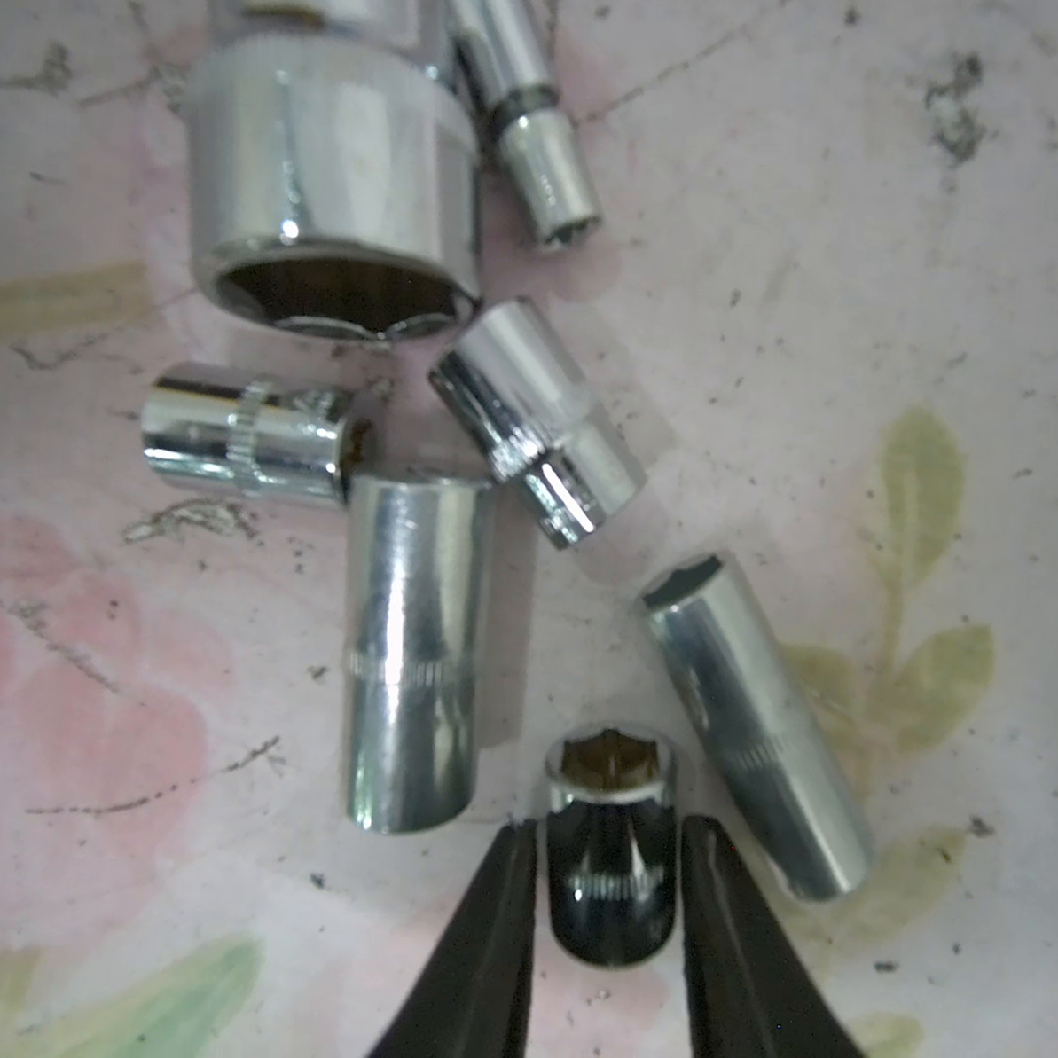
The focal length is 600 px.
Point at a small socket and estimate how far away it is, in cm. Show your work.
Pixel: (611, 879)
Opposite edges: (545, 847), (677, 847)
Size in the image = 677 − 545 = 132 px
Real size ≈ 1.9 cm
Depth = focal length × real size / size in the image = 600 × 1.9 / 132 = 8.6 cm
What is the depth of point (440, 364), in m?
0.08
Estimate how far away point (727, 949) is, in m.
0.07
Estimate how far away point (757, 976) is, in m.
0.07
